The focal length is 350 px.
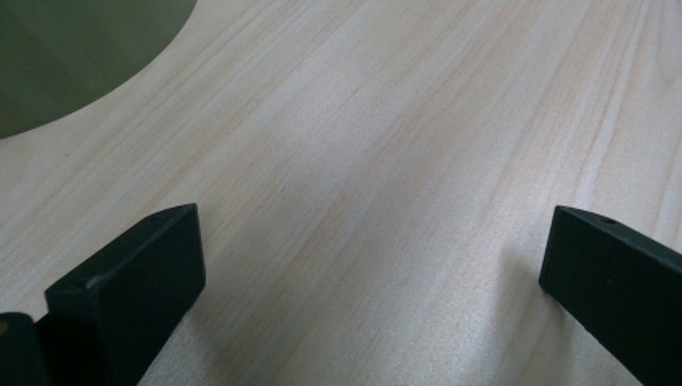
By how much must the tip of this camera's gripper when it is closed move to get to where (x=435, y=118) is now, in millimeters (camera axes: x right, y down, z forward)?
(23, -34, 9)

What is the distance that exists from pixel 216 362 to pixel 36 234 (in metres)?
0.07

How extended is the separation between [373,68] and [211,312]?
0.331 feet

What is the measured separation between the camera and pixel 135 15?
120 mm

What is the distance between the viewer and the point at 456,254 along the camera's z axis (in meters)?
0.10

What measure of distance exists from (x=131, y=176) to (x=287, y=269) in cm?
6.0

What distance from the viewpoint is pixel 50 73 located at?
109mm

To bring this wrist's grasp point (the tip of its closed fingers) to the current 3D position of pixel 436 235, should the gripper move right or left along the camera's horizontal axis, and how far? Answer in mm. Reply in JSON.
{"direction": "right", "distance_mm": 19}

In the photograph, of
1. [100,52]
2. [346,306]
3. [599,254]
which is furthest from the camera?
[100,52]

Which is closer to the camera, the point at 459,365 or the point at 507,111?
the point at 459,365

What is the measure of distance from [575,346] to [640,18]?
14.4cm

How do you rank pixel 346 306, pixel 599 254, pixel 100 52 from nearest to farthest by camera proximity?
pixel 599 254 < pixel 346 306 < pixel 100 52

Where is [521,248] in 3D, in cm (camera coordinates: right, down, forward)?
(5.3, 1.6, 10.1)

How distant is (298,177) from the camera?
0.11 m

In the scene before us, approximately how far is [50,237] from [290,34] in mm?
108

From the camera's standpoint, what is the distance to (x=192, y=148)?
0.12m

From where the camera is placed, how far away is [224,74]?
0.13 metres

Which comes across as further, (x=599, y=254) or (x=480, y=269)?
(x=480, y=269)

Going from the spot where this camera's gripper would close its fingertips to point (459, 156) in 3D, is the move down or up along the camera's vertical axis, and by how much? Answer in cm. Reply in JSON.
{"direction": "up", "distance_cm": 2.0}

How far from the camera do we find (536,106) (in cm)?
12.5

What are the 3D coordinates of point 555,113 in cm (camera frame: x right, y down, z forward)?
(7.7, -2.9, 12.4)

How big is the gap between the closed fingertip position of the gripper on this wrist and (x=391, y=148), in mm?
24

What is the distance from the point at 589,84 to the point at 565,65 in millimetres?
12

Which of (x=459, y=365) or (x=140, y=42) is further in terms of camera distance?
(x=140, y=42)

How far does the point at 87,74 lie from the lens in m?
0.12

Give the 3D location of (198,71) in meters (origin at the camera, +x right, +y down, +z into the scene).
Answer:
(-0.054, -0.046, 0.132)

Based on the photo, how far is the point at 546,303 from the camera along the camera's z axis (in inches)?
3.72
